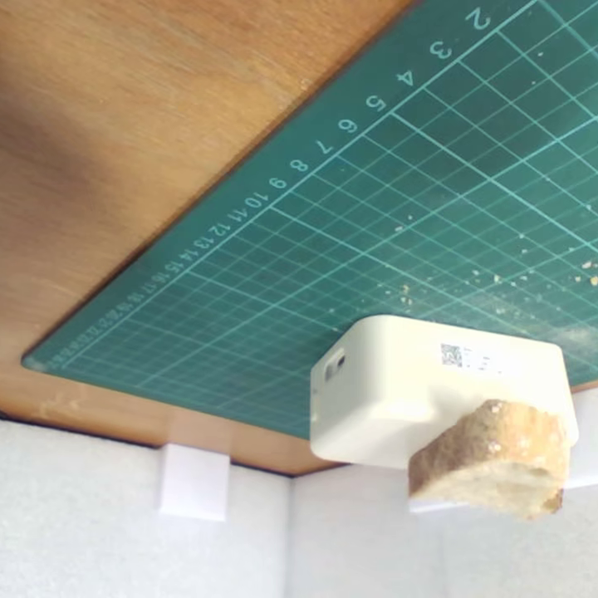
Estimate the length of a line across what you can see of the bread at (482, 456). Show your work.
Real size ≈ 8.4 cm
Edge pixels: (417, 451), (567, 463)
Size in the image = √((567 - 417)² + (463 - 451)²) = 150 px
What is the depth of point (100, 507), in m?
0.57
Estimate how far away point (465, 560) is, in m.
0.51
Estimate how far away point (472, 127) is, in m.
0.23
